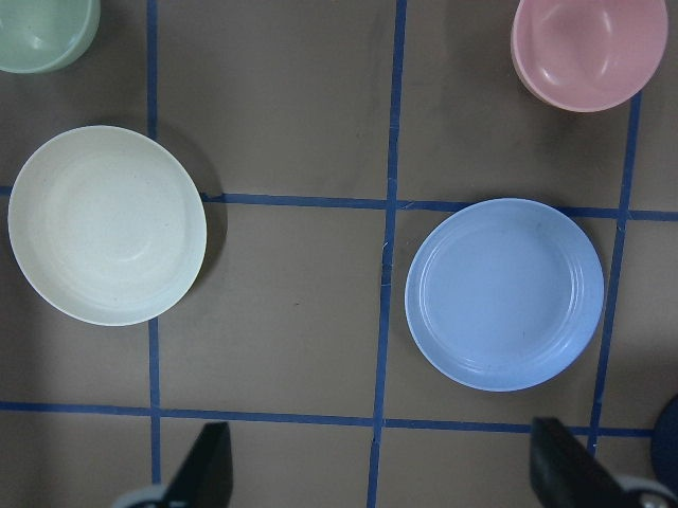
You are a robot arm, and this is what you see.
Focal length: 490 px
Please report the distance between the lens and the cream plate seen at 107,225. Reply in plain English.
About 511 mm from the camera.

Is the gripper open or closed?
Open

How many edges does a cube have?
12 edges

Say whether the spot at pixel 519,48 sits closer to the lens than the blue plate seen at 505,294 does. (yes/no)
yes

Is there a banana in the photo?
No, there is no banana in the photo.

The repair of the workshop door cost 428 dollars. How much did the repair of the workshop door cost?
428 dollars

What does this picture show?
It shows a brownish-grey surface marked with a grid of blue lines, with round dishes in white, light blue, pink and green, a dark blue object at the right edge, and dark gripper fingers at the bottom.

